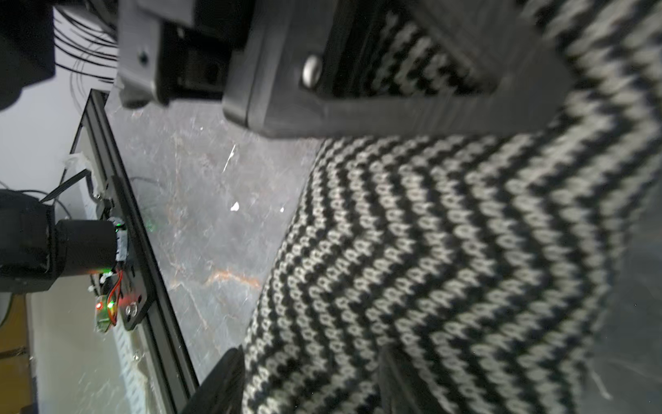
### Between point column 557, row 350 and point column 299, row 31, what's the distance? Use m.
0.109 m

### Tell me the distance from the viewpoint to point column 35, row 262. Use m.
0.257 m

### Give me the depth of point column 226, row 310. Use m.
0.238 m

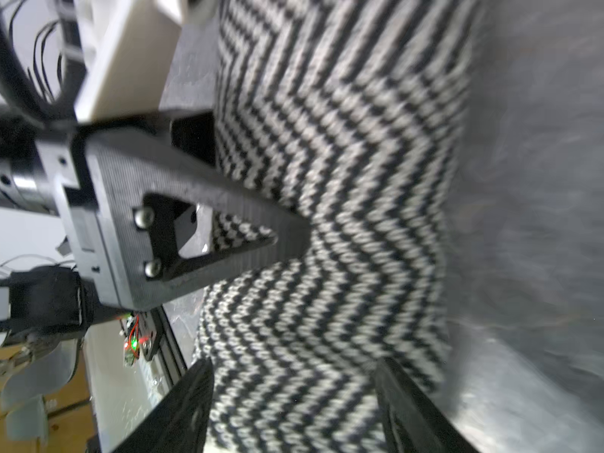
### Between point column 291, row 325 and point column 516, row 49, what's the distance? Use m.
0.150 m

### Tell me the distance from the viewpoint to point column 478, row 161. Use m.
0.121 m

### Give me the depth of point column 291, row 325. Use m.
0.115 m

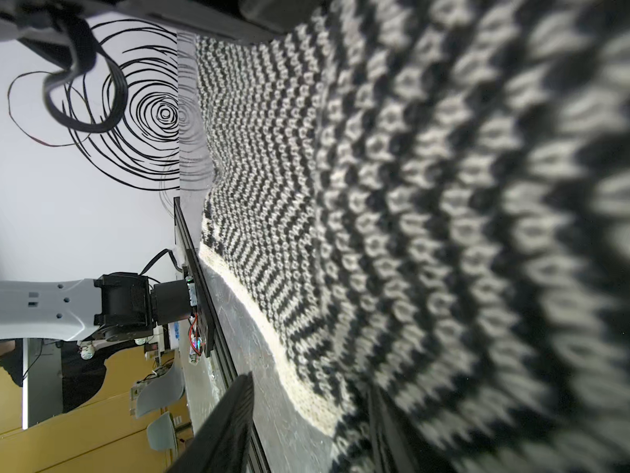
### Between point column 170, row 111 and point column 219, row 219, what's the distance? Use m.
0.506 m

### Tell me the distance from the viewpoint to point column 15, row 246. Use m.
0.583 m

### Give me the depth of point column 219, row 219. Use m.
0.209 m

